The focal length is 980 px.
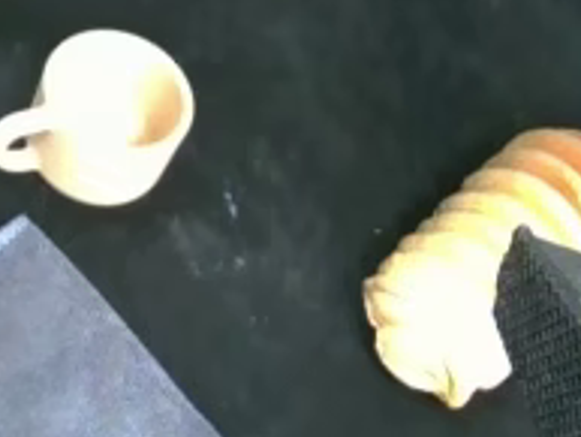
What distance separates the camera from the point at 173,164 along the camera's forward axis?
384mm

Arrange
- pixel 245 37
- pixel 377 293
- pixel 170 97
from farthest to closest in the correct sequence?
pixel 245 37 > pixel 377 293 > pixel 170 97

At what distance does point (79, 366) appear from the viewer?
0.311 meters

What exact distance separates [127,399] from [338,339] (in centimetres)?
9.4

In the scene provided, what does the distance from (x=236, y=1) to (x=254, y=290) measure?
145 millimetres

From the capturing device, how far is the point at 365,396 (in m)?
0.367

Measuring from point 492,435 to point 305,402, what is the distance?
76 mm

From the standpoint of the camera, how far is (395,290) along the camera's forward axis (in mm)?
376

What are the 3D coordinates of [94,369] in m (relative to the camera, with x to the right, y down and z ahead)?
(-0.064, 0.049, 0.313)

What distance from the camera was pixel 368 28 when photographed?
0.473 metres

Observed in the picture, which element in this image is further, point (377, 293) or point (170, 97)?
point (377, 293)

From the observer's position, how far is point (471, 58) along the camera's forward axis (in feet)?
1.616

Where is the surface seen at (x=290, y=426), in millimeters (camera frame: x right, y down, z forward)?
(0, 73, 345)

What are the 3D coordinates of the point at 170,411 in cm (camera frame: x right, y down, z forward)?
(-3.9, 6.4, 31.9)

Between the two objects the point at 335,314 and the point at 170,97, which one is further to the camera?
the point at 335,314

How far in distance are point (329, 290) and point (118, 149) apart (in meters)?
0.102

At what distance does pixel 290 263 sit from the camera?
38.4 centimetres

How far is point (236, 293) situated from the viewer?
1.198 feet

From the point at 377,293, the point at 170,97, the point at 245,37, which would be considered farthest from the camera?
the point at 245,37

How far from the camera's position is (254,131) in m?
0.411

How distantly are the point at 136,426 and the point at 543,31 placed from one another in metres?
0.314

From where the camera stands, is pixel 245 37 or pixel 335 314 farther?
pixel 245 37

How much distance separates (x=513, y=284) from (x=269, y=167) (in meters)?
0.275
